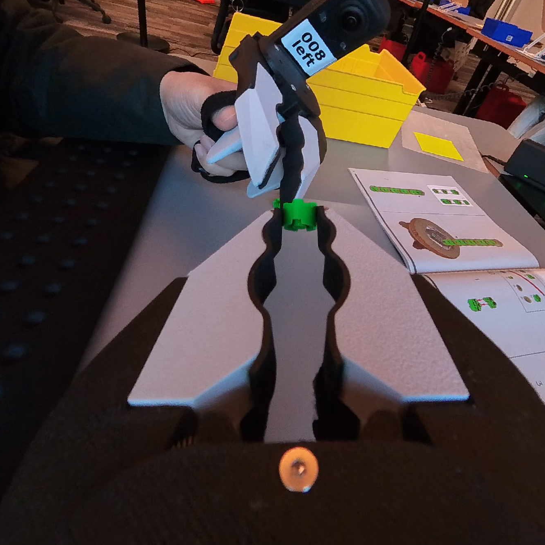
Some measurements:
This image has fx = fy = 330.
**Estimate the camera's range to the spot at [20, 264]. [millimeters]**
233 millimeters or so.

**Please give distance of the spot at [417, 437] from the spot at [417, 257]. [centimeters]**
Close to 29.5 centimeters.

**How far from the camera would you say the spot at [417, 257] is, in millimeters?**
That's 326 millimeters.

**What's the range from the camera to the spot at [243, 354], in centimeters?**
It's roughly 7.6 centimeters from the lens.

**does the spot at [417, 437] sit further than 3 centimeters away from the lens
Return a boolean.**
True

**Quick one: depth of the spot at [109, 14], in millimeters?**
That's 2963 millimeters.

